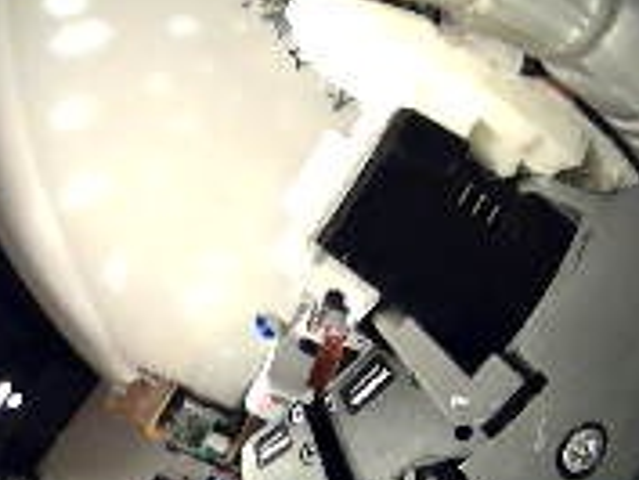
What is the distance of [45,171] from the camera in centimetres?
81.3

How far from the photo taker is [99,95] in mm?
553

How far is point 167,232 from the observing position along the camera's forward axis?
855 millimetres

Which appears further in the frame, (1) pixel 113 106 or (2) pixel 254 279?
(2) pixel 254 279

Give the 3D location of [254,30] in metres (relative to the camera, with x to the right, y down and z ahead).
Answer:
(-0.102, -0.403, 0.429)

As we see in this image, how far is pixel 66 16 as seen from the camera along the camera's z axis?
0.38 m

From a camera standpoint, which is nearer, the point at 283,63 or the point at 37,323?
the point at 283,63

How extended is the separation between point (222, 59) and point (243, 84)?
0.240 ft

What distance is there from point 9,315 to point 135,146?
14.770 feet

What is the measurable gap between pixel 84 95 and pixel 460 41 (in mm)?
946

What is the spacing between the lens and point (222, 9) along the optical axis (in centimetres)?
40.2

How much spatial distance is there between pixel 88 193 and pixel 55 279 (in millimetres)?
1671

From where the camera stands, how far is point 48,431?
3097 mm

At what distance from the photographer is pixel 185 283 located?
1.02 metres

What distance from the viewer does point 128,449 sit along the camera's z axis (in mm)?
3943

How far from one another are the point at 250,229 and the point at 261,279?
8.20 inches

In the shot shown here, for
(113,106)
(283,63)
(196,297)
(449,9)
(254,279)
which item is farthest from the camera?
(196,297)

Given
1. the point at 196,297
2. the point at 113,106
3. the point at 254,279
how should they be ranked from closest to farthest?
1. the point at 113,106
2. the point at 254,279
3. the point at 196,297

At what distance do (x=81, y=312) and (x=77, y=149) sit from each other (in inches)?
82.92

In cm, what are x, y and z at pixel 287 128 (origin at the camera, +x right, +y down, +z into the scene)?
(-6.1, -23.8, 55.6)

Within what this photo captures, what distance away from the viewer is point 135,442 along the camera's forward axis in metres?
4.13

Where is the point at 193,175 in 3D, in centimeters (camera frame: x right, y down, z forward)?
(-33.9, -17.7, 68.0)

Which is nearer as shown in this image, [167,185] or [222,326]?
[167,185]
